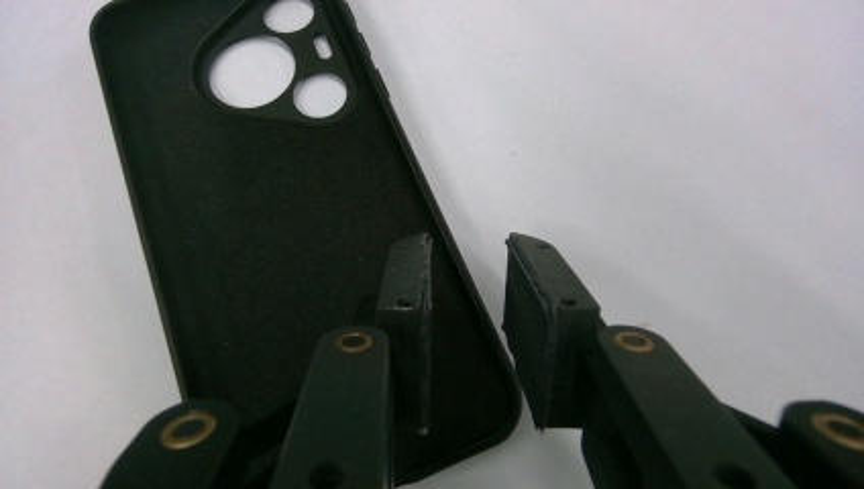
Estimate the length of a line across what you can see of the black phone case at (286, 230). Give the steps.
Real span ≈ 8.5 cm
Edge pixels: (154, 290), (421, 171)
Span in pixels = sqrt((421 - 154)^2 + (290 - 171)^2) = 292 px
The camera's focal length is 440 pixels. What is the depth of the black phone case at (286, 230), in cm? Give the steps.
Distance = focal length * real span / span in pixels = 440 * 8.5 / 292 = 12.8 cm
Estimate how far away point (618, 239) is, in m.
0.131
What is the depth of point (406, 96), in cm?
14.6
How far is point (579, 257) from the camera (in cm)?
12.9
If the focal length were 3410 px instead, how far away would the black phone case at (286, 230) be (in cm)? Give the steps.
Distance = focal length * real span / span in pixels = 3410 * 8.5 / 292 = 99.3 cm
